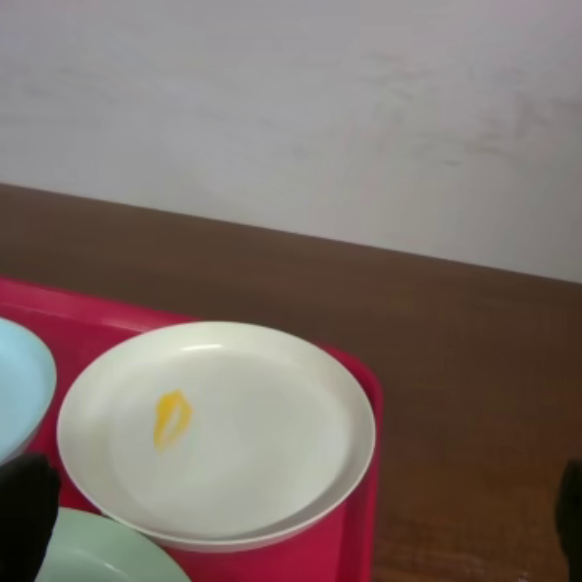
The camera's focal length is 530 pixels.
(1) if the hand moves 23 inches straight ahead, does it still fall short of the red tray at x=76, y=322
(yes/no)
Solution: No.
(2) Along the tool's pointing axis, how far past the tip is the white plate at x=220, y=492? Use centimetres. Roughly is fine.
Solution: 15 centimetres ahead.
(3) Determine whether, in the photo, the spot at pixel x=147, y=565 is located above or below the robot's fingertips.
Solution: The spot at pixel x=147, y=565 appears below the robot's fingertips in the photo.
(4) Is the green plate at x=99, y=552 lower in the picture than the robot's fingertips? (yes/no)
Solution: Yes.
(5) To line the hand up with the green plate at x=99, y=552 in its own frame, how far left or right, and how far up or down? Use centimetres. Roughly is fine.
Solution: Go 10 centimetres to the left and 14 centimetres down.
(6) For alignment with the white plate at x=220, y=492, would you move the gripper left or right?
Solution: Left.
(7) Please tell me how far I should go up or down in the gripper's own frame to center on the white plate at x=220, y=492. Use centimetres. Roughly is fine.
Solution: Go 15 centimetres down.
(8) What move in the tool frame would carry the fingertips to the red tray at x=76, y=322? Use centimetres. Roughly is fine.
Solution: In the gripper's frame, the offset from the fingertips to the red tray at x=76, y=322 is 18 centimetres to the left, 12 centimetres down and 29 centimetres forward.
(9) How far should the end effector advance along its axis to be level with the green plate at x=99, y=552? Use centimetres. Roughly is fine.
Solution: 10 centimetres or so.
